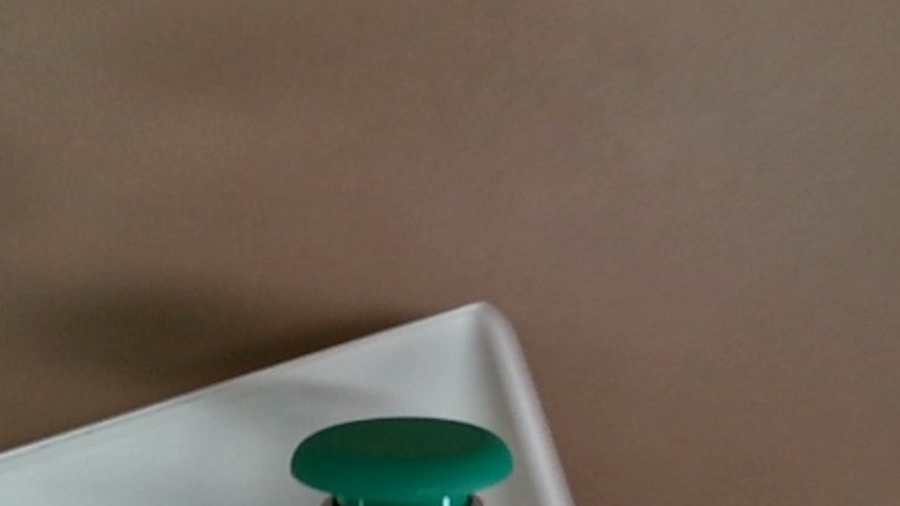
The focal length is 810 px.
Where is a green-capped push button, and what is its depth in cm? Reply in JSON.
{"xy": [401, 473], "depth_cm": 14.2}
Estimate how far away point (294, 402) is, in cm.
25.6
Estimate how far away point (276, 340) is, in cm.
32.9
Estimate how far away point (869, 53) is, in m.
0.315
